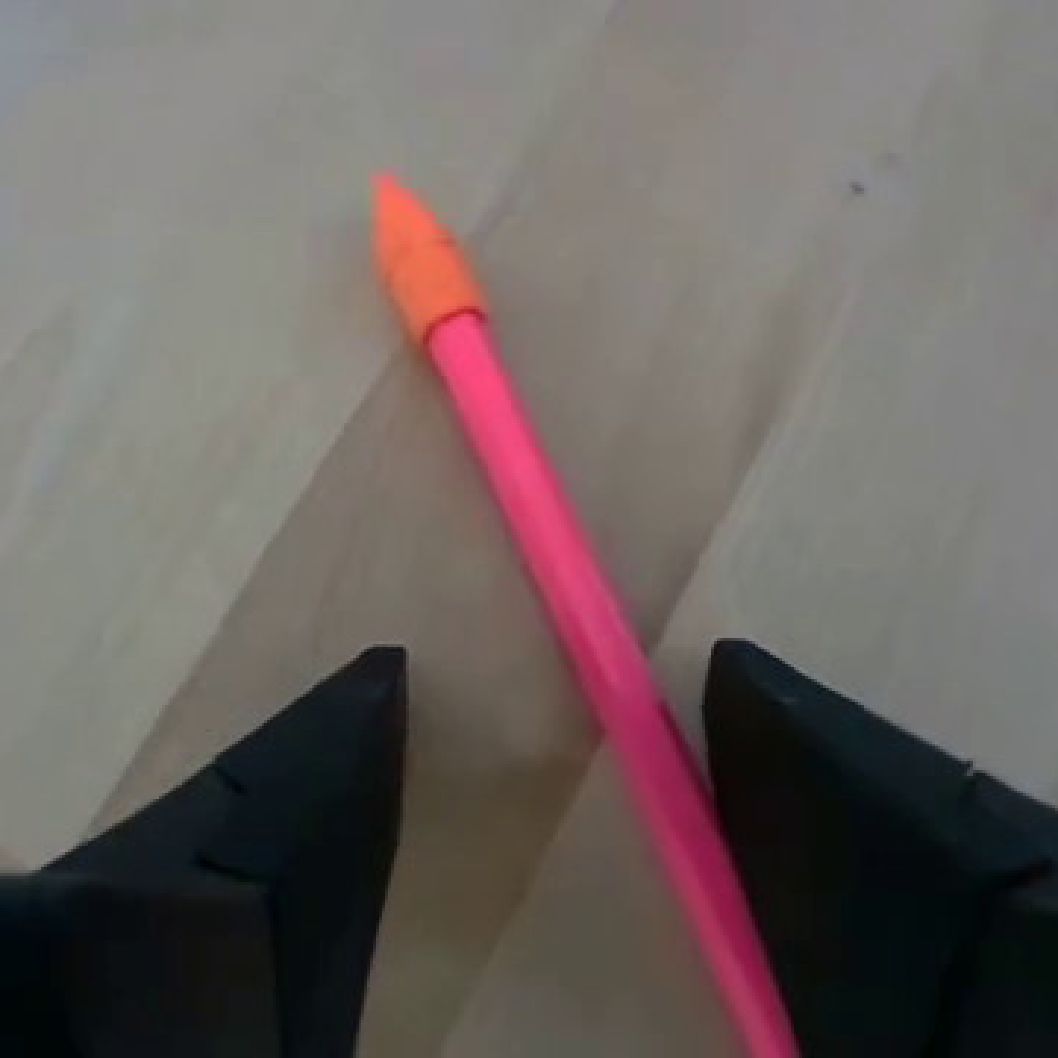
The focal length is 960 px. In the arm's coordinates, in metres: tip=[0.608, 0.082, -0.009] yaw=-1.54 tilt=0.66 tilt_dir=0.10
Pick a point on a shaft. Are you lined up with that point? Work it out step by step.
Shaft: at (627, 662)
Going straight down, the gripper lands at: (561, 704)
Error right in the image ≈ 0.006 m
Error up in the image ≈ 0.001 m
Image right, in the arm's axes = (cos(yaw), sin(yaw)) = (cos(-1.54), sin(-1.54)) = (0.031, -1.000)
Image up, in the arm's axes = (-sin(yaw), cos(yaw)) = (1.000, 0.031)
Move = error right × image right + error up × image up = 0.006 × (0.031, -1.000) + 0.001 × (1.000, 0.031) = (0.001, -0.006) m
New position = tip + move = (0.608, 0.082) + (0.001, -0.006) = (0.609, 0.076) m
Distance to move = √(0.001² + (-0.006)²) = 0.006 m
Lined up (within 0.02 m)? 0.006 < 0.02, so yes
